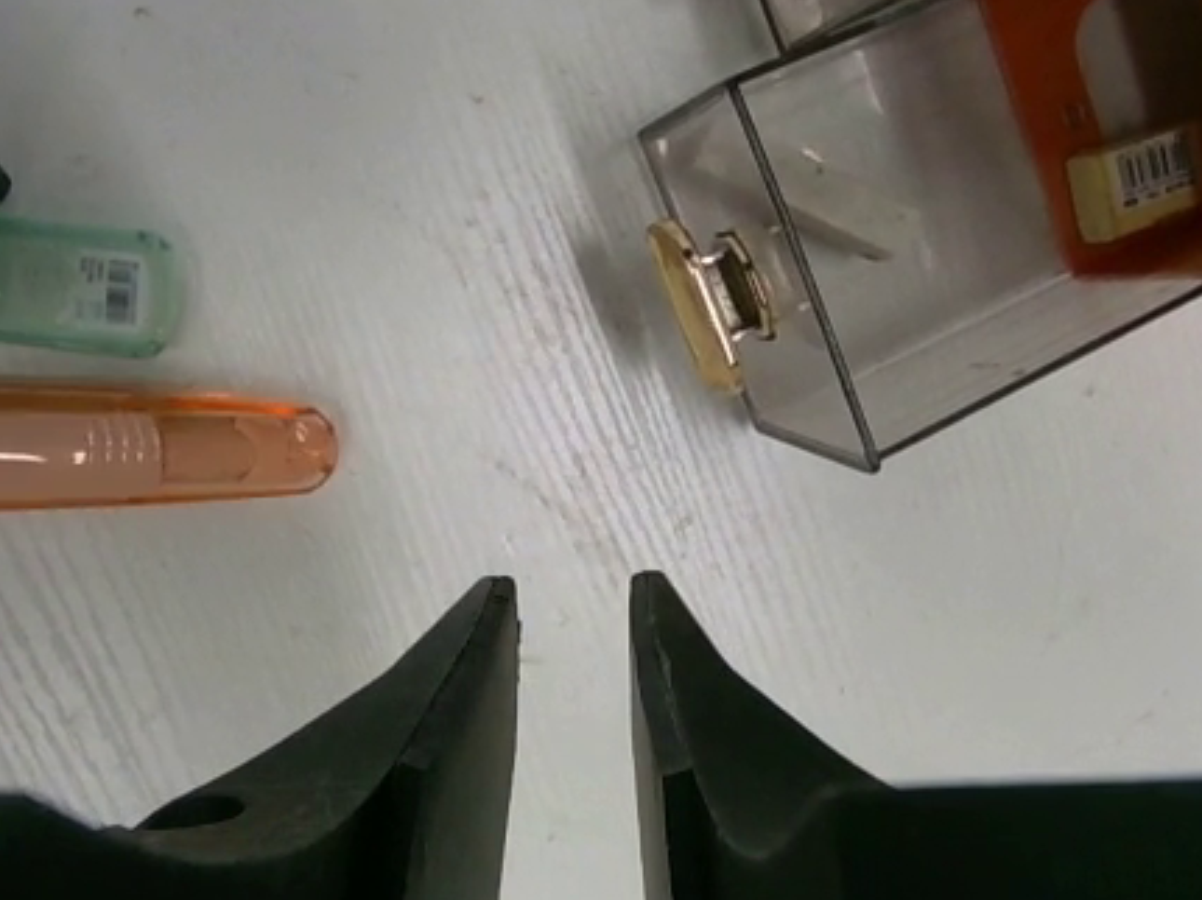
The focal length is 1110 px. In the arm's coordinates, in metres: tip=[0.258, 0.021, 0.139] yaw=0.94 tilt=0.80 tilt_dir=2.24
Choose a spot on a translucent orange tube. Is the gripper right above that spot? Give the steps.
Translucent orange tube: pixel (1, 445)
Going straight down, the gripper lands at: (457, 490)
Error right in the picture ~ -0.095 m
Error up in the picture ~ 0.015 m
Picture right, in the arm's axes = (cos(yaw), sin(yaw)) = (cos(0.94), sin(0.94)) = (0.590, 0.808)
Picture up, in the arm's axes = (-sin(yaw), cos(yaw)) = (-0.808, 0.590)
Move = error right * picture right + error up * picture up = -0.095 * (0.590, 0.808) + 0.015 * (-0.808, 0.590) = (-0.068, -0.068) m
Goal = tip + move = (0.258, 0.021) + (-0.068, -0.068) = (0.190, -0.047) m
Length of the move = sqrt((-0.068)**2 + (-0.068)**2) = 0.096 m
Lined up (within 0.02 m)? 0.096 >= 0.02, so no
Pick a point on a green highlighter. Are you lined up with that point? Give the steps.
Green highlighter: pixel (26, 283)
Going straight down, the gripper lands at: (457, 490)
Error right in the picture ~ -0.088 m
Error up in the picture ~ 0.048 m
Picture right, in the arm's axes = (cos(yaw), sin(yaw)) = (cos(0.94), sin(0.94)) = (0.590, 0.808)
Picture up, in the arm's axes = (-sin(yaw), cos(yaw)) = (-0.808, 0.590)
Move = error right * picture right + error up * picture up = -0.088 * (0.590, 0.808) + 0.048 * (-0.808, 0.590) = (-0.091, -0.043) m
Goal = tip + move = (0.258, 0.021) + (-0.091, -0.043) = (0.167, -0.022) m
Length of the move = sqrt((-0.091)**2 + (-0.043)**2) = 0.101 m
Lined up (within 0.02 m)? 0.101 >= 0.02, so no
